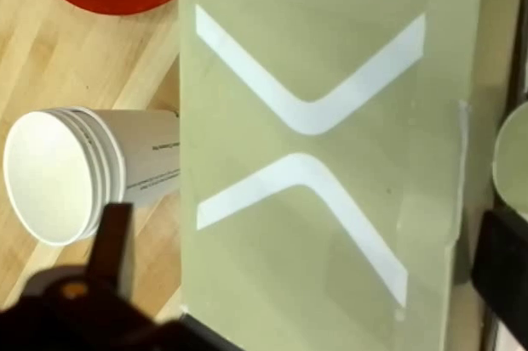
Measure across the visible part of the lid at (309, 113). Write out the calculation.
Actual size ≈ 10.4 cm
Opposite edges: (182, 113), (502, 113)
Size in the image = 502 − 182 = 320 px
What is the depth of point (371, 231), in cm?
18.2
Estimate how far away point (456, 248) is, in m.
0.166
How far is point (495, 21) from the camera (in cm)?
16.1
